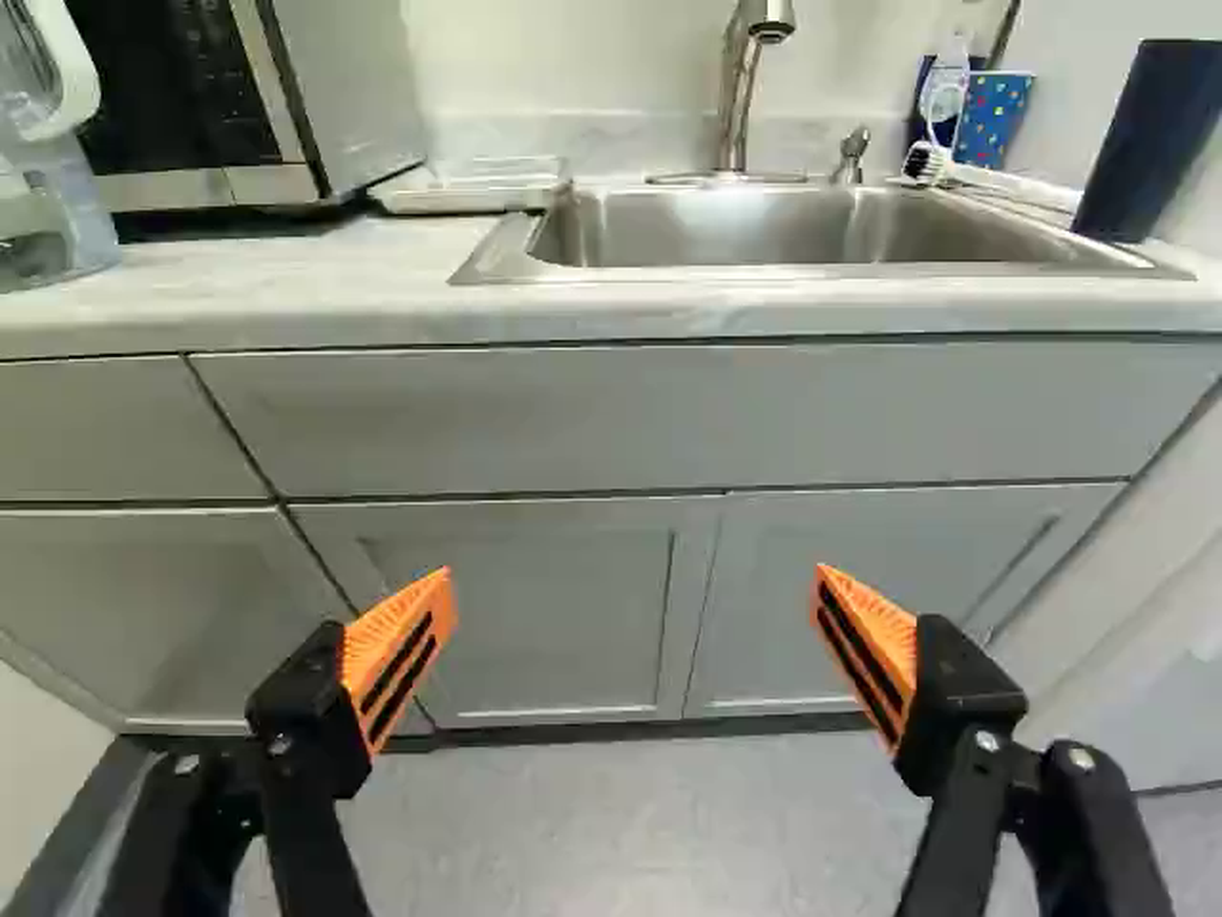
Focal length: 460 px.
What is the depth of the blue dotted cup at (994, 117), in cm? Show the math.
True span ≈ 8.3 cm
Edges: (964, 109), (1021, 125)
Span in the image = √((1021 - 964)² + (125 - 109)²) = 59 px
Depth = focal length · true span / span in the image = 460 · 8.3 / 59 = 64.7 cm
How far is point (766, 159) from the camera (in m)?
0.78
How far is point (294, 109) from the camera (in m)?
0.41
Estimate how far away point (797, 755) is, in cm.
83.3
